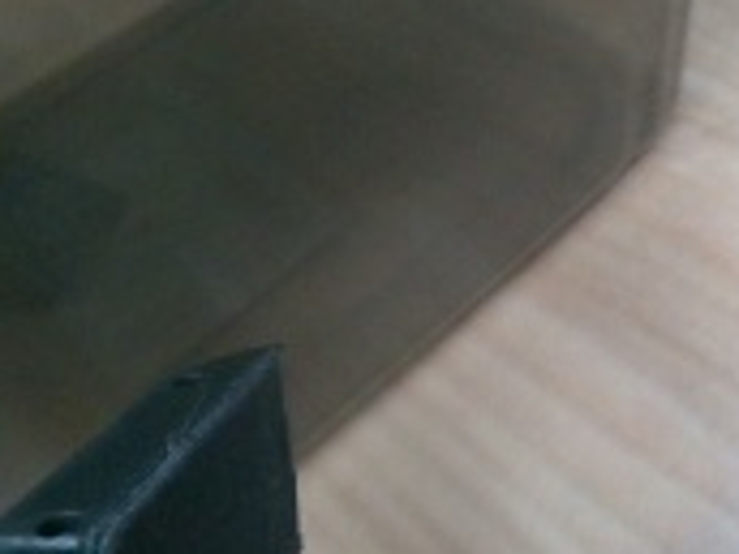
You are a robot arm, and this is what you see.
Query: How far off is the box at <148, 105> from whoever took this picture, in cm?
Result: 11.1
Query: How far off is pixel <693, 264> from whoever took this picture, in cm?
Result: 16.0
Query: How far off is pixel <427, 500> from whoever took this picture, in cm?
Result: 14.5
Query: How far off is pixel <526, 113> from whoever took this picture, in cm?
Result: 15.0
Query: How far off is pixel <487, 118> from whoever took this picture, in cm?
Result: 14.5
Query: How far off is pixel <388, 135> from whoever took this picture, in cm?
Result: 13.4
